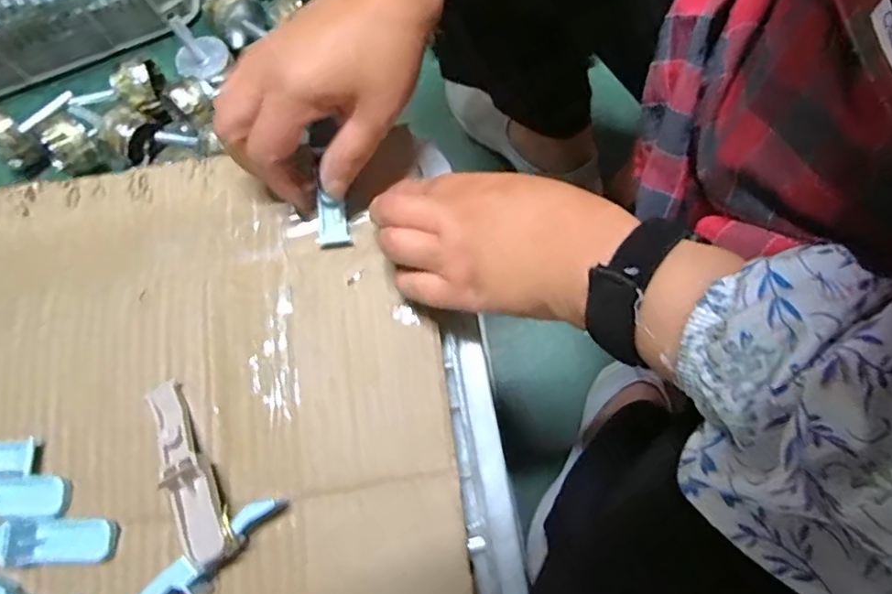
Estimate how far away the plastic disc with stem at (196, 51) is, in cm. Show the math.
Edge pixels: (170, 26), (232, 58)
True size: about 8.1 cm
Size in pixels = sqrt((232 - 170)^2 + (58 - 26)^2) = 70 px
Focal length: about 570 px
Distance from the camera = focal length * true size / size in pixels = 570 * 8.1 / 70 = 66.0 cm
